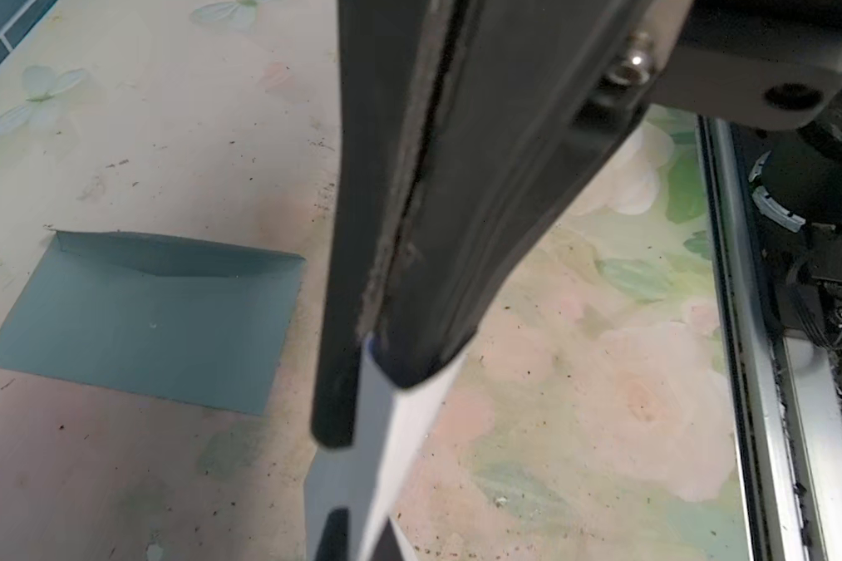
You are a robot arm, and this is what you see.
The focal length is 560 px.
Prompt: Coming at the letter from the same side as the teal envelope: is that the left or right in the camera image? Return JSON.
Response: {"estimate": "left"}

Prompt: If someone looked at this image through the back of the sheet, on which side of the letter would they see the teal envelope, right or left? Return JSON.
Response: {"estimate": "right"}

Prompt: Which of the teal envelope or the letter would a ball rolled straight from the camera at constant speed take longer to hit, if aimed at each in turn? Return JSON.
Response: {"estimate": "the teal envelope"}

Prompt: If the camera may only move in a straight line, which of the letter or the teal envelope is the shorter trip to bump? Return JSON.
Response: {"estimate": "the letter"}

